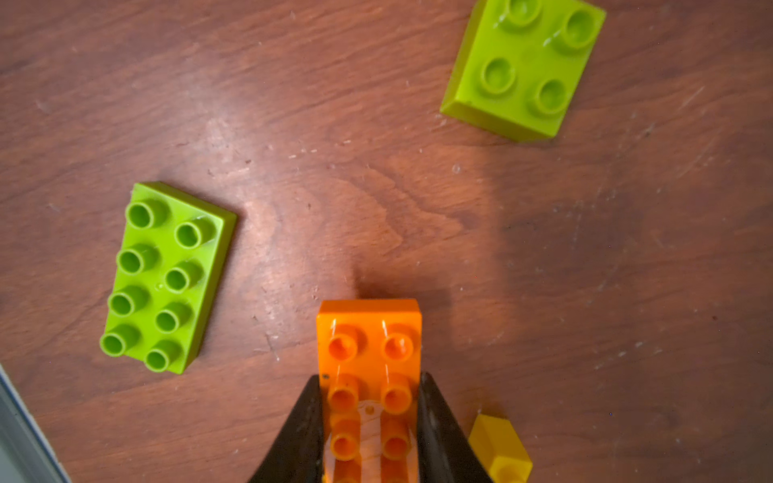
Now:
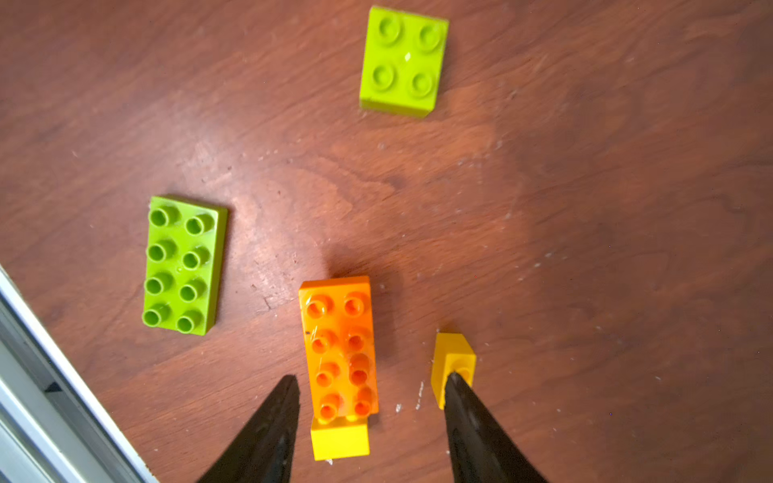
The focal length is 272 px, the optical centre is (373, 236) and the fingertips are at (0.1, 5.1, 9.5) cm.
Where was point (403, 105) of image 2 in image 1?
[515, 122]
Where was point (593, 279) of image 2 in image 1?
[687, 383]
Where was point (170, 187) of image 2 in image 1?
[163, 172]
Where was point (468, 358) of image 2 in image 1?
[521, 465]
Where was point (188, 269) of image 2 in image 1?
[171, 290]
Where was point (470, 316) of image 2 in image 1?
[522, 400]
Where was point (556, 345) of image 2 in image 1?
[621, 451]
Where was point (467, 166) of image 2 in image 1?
[563, 215]
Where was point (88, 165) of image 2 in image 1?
[56, 123]
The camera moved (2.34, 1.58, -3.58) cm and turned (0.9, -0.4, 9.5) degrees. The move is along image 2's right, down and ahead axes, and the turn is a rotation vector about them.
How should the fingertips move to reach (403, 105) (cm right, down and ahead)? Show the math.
Match in image 1: (515, 122)
Lens distortion: small
With the camera's turn undone = (515, 122) rotated by (-0.9, 0.4, -9.5) degrees = (496, 105)
Parallax in x = 496 − 403 = 93 px
Pixels from centre = 496 − 373 = 123 px
Depth = (focal length × move right − pixels from centre × move ahead) / parallax = (272 × 2.34 − 123 × (-3.58)) / 93 = (636.48 − (-440.34)) / 93 = 1076.82 / 93 = 11.6 cm
Right of the camera ≈ 1.3 cm
Down from the camera ≈ -5.2 cm
Offset = (right, down, depth) − fingertips = (1.3, -5.2, 11.6) − (0.1, 5.1, 9.5) = (1.2, -10.3, 2.1) cm
Between the fingers? no
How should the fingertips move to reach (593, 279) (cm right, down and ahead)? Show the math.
Match in image 1: (687, 383)
Lens distortion: small
With the camera's turn undone = (687, 383) rotated by (-0.9, 0.4, -9.5) degrees = (714, 335)
Parallax in x = 714 − 593 = 121 px
Pixels from centre = 714 − 373 = 341 px
Depth = (focal length × move right − pixels from centre × move ahead) / parallax = (272 × 2.34 − 341 × (-3.58)) / 121 = (636.48 − (-1220.78)) / 121 = 1857.26 / 121 = 15.3 cm
Right of the camera = (x − centre x) × depth / focal length = (593 − 373) × 15.3 / 272 = 12.4 cm
Down from the camera = (y − centre y) × depth / focal length = (279 − 236) × 15.3 / 272 = 2.4 cm
Offset = (right, down, depth) − fingertips = (12.4, 2.4, 15.3) − (0.1, 5.1, 9.5) = (12.3, -2.7, 5.8) cm
Between the fingers? no
